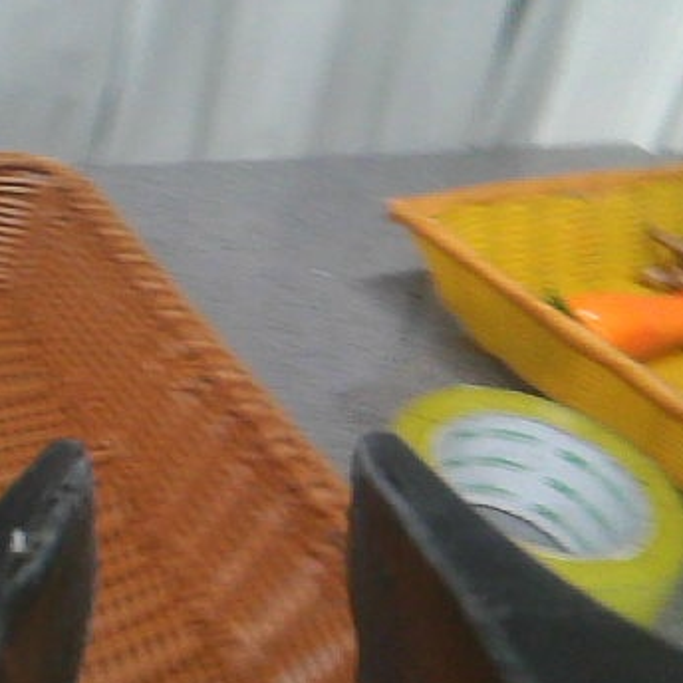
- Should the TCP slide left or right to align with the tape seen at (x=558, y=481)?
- right
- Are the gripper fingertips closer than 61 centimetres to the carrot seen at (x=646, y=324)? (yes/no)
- yes
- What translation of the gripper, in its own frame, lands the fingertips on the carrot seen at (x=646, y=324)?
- right: 220 millimetres, down: 127 millimetres and forward: 357 millimetres
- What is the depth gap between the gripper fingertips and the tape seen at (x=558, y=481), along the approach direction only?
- 243 millimetres
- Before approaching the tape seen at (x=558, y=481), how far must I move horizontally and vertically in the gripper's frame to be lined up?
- right: 140 millimetres and down: 146 millimetres
